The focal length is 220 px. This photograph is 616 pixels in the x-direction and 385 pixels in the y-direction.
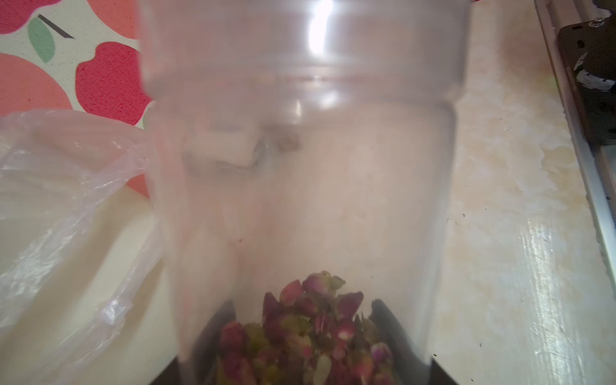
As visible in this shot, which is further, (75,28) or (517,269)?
(75,28)

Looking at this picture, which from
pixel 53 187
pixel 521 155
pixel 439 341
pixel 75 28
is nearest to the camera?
pixel 53 187

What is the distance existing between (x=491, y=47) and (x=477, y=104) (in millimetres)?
123

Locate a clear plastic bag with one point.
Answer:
[67,199]

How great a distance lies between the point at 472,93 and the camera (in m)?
0.33

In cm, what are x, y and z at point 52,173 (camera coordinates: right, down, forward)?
(-17.3, -1.0, 14.8)

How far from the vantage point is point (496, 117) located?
298 millimetres

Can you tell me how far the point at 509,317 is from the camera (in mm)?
203

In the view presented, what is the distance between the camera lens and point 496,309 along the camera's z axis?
0.21 meters

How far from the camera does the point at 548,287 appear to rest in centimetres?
20.2

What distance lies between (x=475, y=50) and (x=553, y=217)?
0.29m

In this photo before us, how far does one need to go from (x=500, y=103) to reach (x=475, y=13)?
231mm

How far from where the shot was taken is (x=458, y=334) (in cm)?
21.0

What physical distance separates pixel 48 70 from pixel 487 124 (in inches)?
29.03

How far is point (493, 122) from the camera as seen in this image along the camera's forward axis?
29.7 cm

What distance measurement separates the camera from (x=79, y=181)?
157 mm

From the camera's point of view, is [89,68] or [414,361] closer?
[414,361]

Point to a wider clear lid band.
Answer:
[300, 44]

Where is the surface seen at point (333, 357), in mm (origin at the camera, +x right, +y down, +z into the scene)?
(9, 50, 68)
